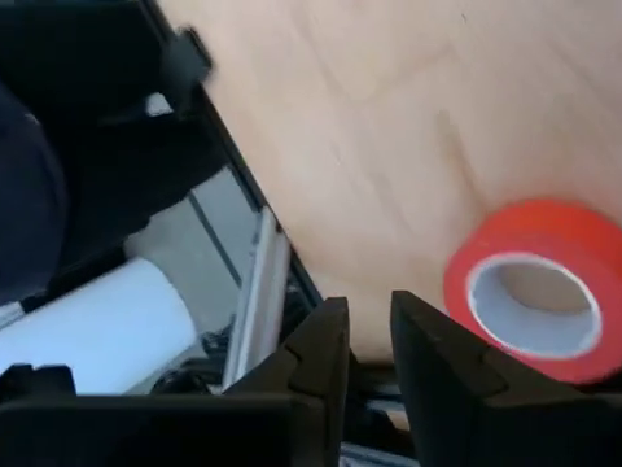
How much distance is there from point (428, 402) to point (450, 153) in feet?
0.351

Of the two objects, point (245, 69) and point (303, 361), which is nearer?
point (303, 361)

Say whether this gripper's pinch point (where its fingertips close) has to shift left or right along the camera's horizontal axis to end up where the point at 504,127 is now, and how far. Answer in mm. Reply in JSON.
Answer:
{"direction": "right", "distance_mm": 51}

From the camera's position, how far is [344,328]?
8.2cm

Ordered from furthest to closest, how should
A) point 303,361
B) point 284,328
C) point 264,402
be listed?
point 284,328, point 303,361, point 264,402

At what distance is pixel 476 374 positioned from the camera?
0.206 ft

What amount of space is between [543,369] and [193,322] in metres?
2.680

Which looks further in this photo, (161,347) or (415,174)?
(161,347)

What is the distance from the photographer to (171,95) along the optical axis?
25.5 centimetres

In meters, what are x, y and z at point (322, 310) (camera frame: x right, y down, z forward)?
(0.002, 0.017, 0.091)

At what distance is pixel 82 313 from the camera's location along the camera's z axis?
2.316 metres

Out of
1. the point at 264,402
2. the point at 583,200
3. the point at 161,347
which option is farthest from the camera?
the point at 161,347

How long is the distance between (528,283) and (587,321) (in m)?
0.029

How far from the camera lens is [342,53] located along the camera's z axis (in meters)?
0.171

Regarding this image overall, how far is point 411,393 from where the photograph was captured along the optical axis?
0.286 ft

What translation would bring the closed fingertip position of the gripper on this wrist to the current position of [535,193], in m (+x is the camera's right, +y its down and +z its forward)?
(0.063, -0.033, 0.034)

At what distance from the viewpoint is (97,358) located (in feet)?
7.642

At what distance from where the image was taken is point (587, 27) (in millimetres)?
113

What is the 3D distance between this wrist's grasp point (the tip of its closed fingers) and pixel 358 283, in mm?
122

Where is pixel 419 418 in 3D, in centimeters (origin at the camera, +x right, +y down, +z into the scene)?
(2.2, 3.7, 8.4)

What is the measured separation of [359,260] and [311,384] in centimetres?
16.2

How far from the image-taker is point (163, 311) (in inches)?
100.18

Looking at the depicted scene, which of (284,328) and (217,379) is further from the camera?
(217,379)

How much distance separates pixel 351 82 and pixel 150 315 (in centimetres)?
257.1

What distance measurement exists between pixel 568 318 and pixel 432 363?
3.93 inches

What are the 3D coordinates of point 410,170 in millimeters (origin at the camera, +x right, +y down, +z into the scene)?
(41, -26, 174)

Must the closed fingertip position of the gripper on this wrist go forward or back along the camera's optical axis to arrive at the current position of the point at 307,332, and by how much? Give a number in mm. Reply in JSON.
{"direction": "back", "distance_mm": 29}
